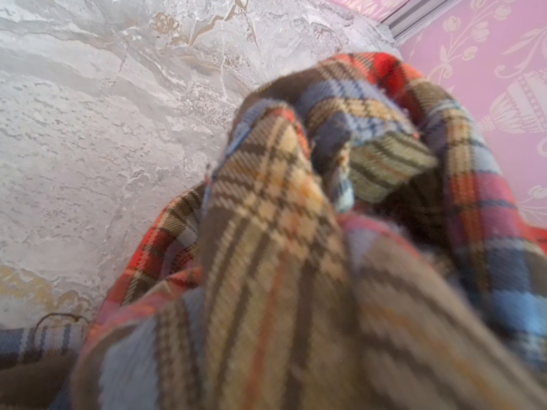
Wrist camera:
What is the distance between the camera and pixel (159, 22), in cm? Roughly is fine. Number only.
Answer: 21
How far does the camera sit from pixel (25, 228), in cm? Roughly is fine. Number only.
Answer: 12
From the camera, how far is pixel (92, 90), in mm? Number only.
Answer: 161
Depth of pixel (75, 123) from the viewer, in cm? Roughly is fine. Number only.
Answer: 15
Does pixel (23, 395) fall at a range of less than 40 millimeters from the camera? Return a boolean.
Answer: False
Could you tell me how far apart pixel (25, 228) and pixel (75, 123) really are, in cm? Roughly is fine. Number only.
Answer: 6
